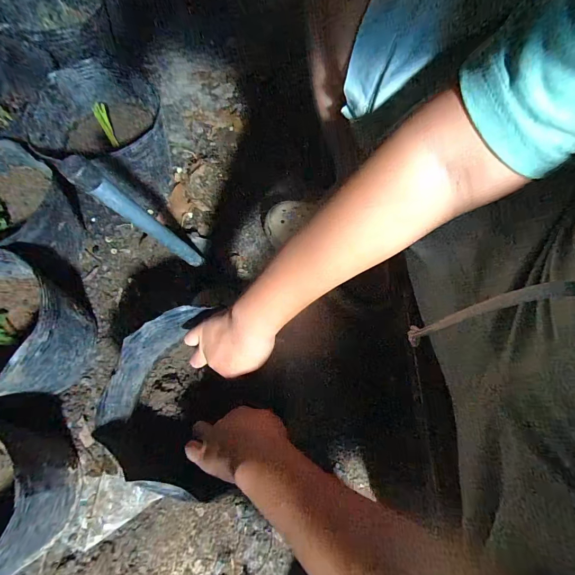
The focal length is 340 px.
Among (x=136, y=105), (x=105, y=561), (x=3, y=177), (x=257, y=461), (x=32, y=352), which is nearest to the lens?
(x=257, y=461)

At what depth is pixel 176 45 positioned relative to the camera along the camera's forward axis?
759 mm

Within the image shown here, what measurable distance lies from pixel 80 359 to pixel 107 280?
144mm

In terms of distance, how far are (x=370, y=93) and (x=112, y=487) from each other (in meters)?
0.52

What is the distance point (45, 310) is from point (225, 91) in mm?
590

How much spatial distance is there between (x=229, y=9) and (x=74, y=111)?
0.53 m

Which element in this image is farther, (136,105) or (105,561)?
(136,105)

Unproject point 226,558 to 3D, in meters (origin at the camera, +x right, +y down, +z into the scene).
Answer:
(-0.077, 0.342, 0.430)

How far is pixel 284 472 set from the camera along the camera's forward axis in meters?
0.26

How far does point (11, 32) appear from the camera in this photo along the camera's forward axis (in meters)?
0.55

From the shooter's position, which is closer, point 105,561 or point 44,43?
point 105,561

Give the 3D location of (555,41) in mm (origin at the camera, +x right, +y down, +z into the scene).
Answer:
(118, -109, 150)

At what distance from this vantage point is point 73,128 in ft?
1.88

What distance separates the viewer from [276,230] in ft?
1.85

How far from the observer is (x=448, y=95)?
0.19 metres

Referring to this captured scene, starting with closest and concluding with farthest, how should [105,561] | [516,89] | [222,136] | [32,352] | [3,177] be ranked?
1. [516,89]
2. [32,352]
3. [105,561]
4. [3,177]
5. [222,136]

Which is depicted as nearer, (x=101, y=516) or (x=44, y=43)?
(x=101, y=516)

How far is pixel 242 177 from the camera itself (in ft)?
2.13

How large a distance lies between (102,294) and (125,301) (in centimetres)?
4.1

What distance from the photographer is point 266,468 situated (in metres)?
0.27

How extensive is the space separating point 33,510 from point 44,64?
672mm

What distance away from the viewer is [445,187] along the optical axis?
0.21 m

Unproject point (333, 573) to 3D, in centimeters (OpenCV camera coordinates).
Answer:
(2.6, 16.1, 19.2)
